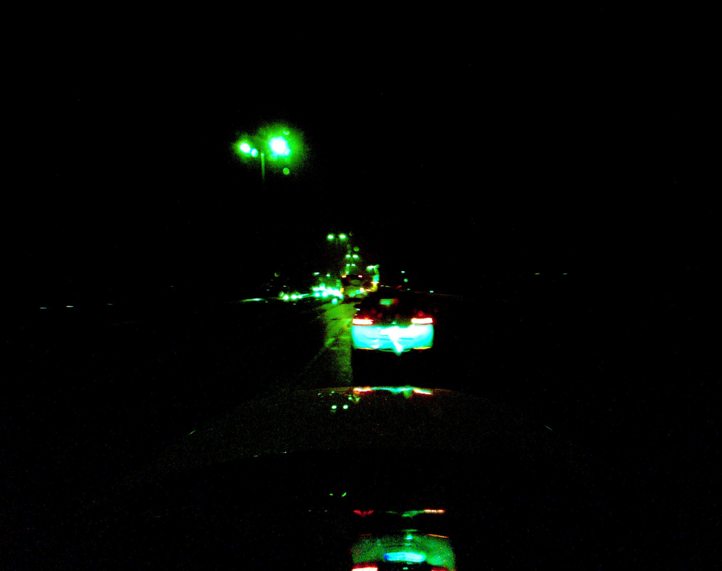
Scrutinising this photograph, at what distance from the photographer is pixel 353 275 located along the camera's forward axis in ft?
104

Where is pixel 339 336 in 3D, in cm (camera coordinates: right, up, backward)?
(-85, -164, -857)

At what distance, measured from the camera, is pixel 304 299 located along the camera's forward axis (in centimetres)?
2303

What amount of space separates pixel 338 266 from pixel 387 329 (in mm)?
40969

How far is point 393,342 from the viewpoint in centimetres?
507

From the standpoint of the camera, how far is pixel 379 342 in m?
5.14

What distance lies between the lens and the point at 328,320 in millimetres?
12568

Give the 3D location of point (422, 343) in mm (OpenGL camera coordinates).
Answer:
(1062, -1105, -5111)

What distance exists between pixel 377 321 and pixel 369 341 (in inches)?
15.7

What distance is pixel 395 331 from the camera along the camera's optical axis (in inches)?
201

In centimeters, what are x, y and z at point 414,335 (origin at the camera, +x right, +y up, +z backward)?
(92, -98, -516)

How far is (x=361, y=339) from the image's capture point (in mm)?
5155

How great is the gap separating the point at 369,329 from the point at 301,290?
2604 inches

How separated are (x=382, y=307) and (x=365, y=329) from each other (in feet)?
1.73

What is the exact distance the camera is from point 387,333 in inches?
201

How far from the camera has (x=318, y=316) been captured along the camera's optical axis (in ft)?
48.6

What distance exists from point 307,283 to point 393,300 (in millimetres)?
65885
